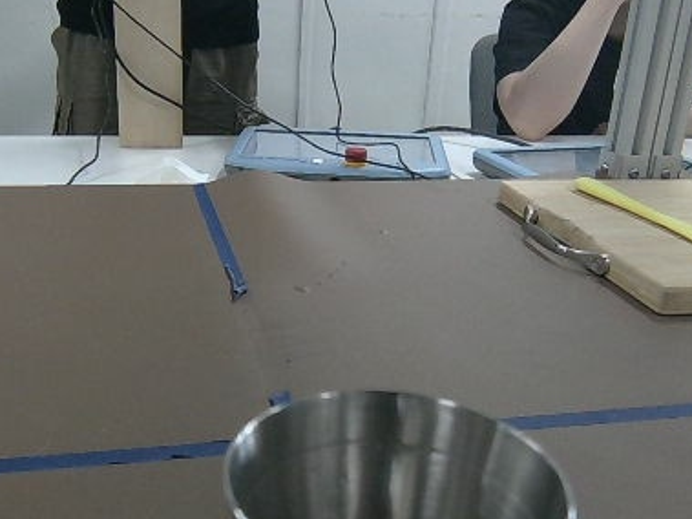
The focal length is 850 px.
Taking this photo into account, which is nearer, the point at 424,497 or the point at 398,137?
the point at 424,497

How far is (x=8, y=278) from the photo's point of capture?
19.09 inches

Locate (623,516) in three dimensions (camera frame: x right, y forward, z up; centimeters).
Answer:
(10.0, 30.7, -9.3)

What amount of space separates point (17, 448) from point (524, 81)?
1.29 metres

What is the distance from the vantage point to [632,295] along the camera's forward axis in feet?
1.68

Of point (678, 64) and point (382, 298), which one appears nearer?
point (382, 298)

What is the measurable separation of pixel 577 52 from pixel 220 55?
0.64 metres

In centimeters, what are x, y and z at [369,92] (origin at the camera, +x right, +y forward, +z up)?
(7.3, 270.1, 52.3)

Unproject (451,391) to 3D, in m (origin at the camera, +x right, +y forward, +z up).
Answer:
(0.048, 0.389, -0.061)

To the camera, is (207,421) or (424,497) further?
(207,421)

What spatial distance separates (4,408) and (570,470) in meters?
0.23

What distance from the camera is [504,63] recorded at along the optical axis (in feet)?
5.01

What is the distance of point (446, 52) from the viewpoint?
271.7 centimetres

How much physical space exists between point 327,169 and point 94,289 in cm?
63.8

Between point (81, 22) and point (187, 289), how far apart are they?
1.24 metres

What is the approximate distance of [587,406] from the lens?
0.38m

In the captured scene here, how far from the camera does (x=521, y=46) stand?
151.1 centimetres

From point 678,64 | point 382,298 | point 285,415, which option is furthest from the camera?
point 678,64

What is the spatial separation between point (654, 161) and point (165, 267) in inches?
18.36

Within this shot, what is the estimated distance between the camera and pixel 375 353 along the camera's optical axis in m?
0.42

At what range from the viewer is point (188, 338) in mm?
424

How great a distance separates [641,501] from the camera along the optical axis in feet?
1.04

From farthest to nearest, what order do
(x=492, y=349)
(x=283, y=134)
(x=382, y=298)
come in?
(x=283, y=134), (x=382, y=298), (x=492, y=349)
